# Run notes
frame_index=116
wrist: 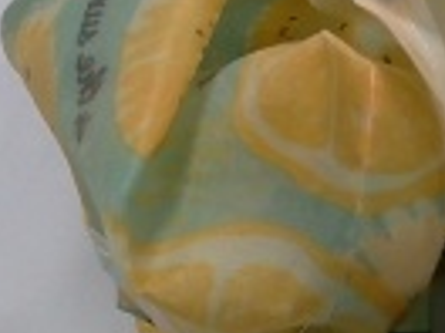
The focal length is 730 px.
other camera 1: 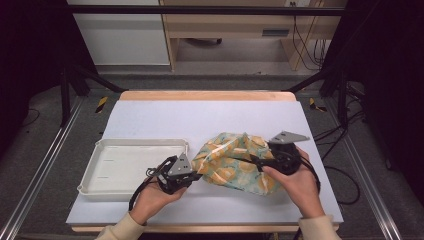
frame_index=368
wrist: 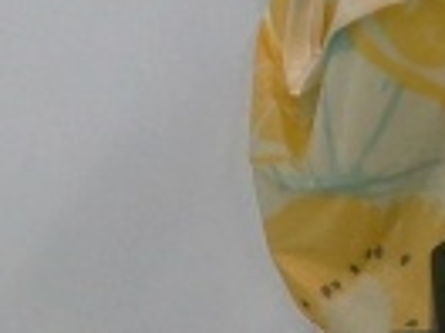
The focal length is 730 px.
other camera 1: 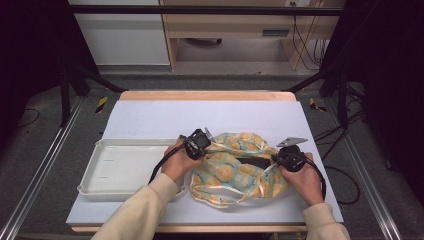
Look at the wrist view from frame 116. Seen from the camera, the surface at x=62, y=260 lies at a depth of 8.9 inches.
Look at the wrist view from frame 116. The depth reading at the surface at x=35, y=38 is 5.6 inches.
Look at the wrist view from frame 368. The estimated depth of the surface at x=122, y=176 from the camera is 6.1 inches.
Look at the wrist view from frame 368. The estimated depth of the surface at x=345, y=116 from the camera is 4.4 inches.
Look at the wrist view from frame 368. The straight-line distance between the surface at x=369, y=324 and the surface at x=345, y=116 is 1.2 inches.
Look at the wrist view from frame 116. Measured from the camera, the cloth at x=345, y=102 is 3.6 inches away.
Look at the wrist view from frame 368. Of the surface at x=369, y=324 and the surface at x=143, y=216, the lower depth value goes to the surface at x=369, y=324.
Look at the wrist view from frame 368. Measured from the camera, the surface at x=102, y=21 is 6.6 inches away.
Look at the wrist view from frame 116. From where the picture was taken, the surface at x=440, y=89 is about 3.4 inches away.
